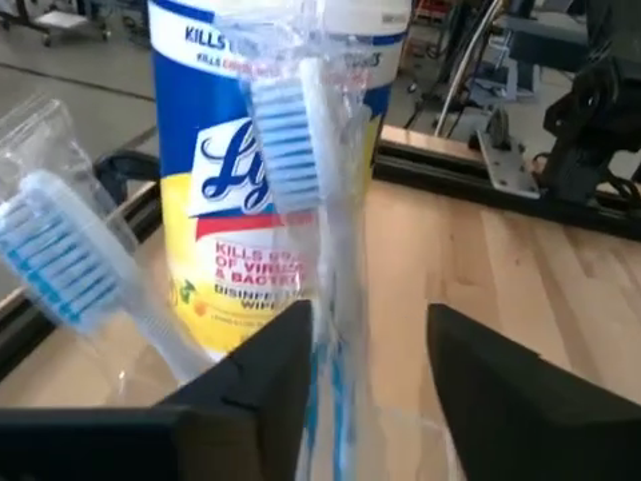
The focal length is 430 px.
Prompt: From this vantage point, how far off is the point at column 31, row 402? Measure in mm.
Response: about 208mm

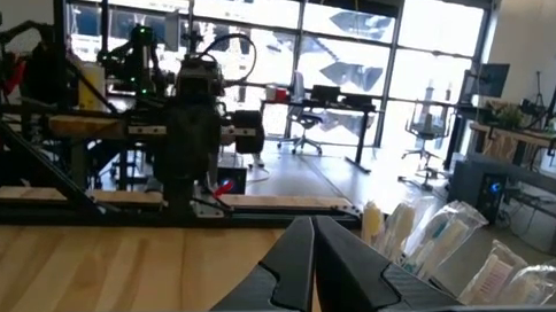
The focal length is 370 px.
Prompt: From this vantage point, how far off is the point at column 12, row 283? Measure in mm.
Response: about 460mm

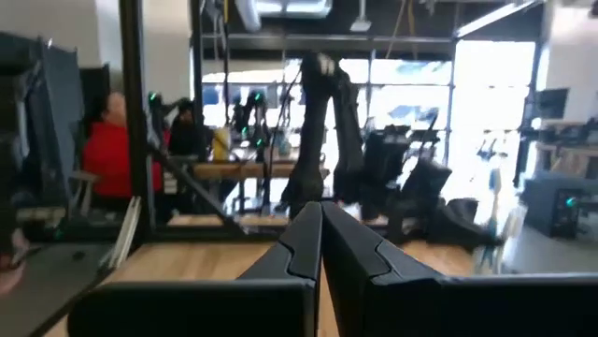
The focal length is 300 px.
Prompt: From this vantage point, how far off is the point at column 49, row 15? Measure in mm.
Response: about 3119mm

